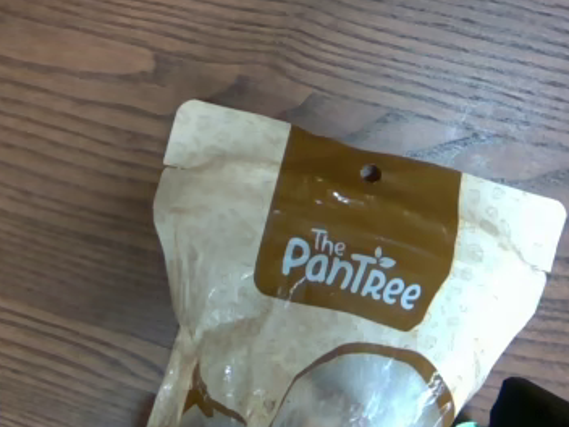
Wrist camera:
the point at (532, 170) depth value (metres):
0.212
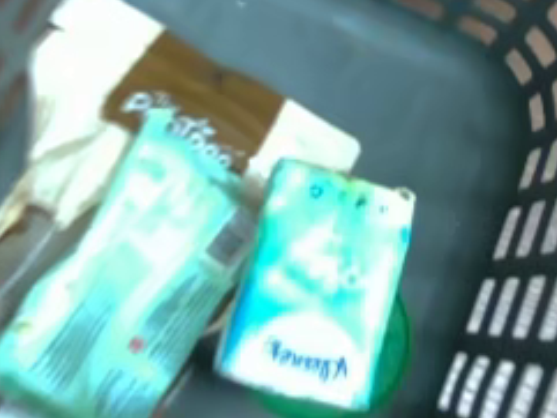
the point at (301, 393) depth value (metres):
0.249
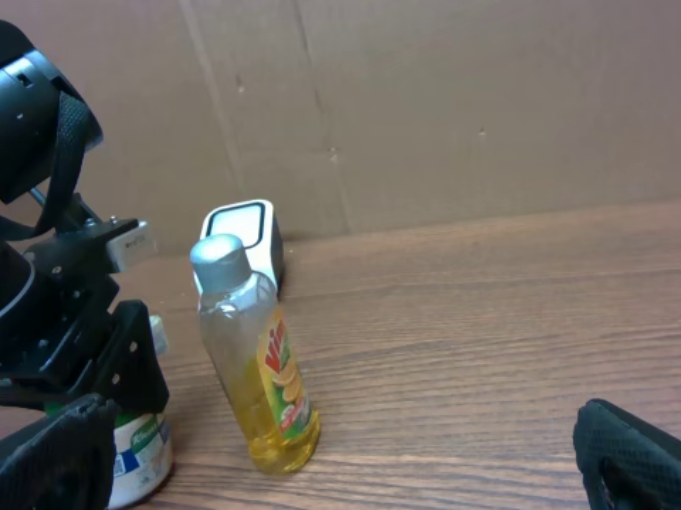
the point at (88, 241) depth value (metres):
0.289
